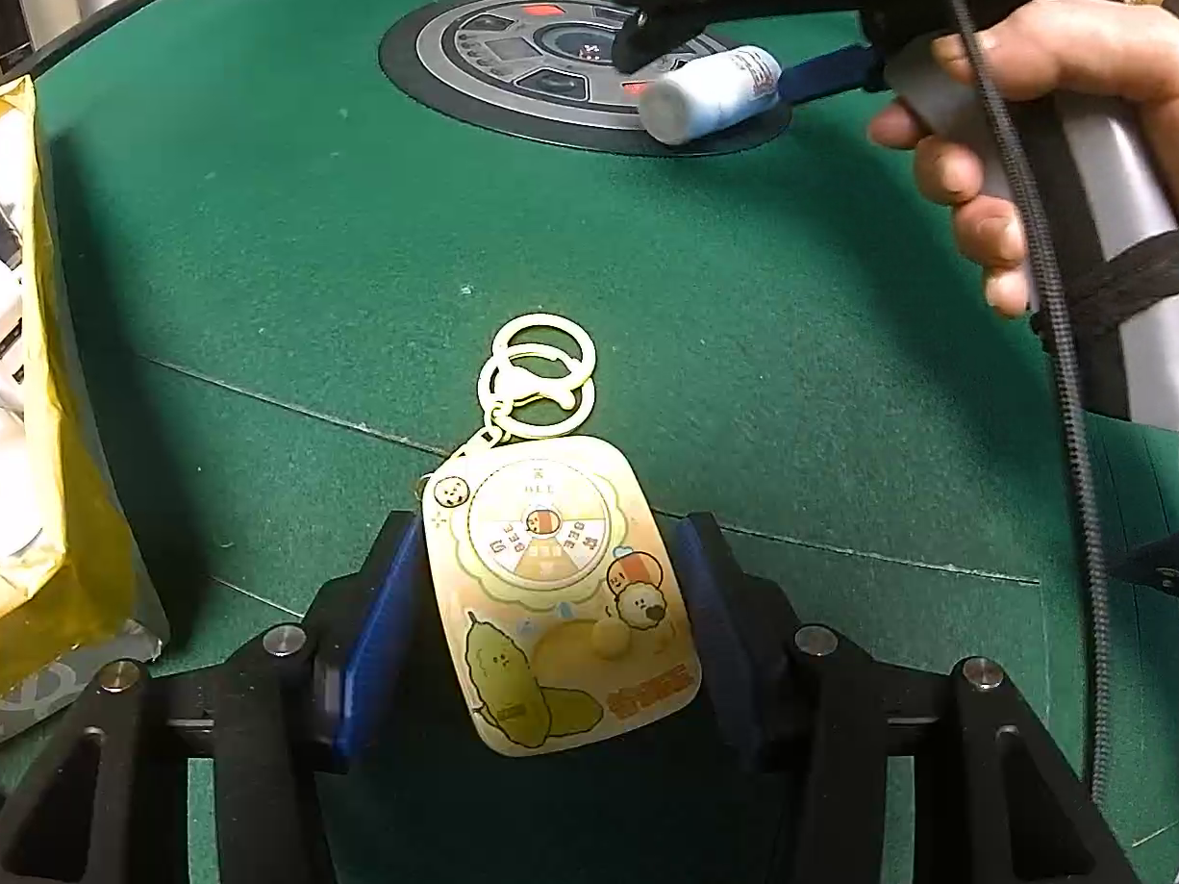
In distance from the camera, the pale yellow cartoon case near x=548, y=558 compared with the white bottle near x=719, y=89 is closer.
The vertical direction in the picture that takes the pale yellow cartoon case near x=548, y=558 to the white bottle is up.
